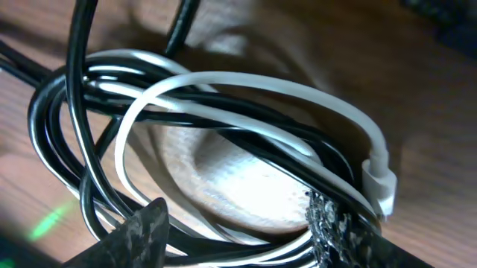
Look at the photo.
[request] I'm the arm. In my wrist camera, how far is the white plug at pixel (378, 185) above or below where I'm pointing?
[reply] 2.6 cm up
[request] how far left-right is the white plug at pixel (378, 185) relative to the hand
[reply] 4.3 cm right
